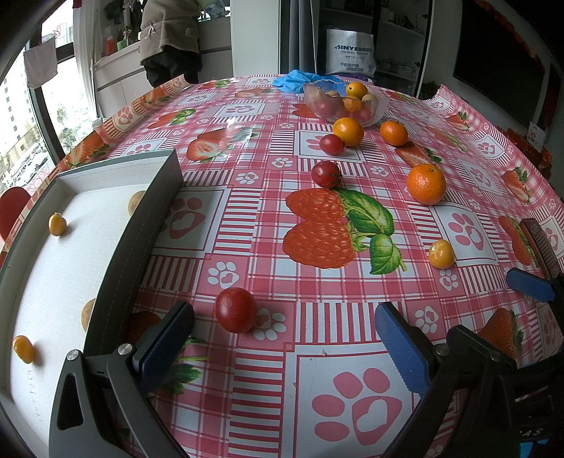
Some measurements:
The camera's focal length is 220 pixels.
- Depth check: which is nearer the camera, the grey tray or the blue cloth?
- The grey tray
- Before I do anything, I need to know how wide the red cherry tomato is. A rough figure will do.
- 21 mm
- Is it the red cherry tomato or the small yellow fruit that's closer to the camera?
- The red cherry tomato
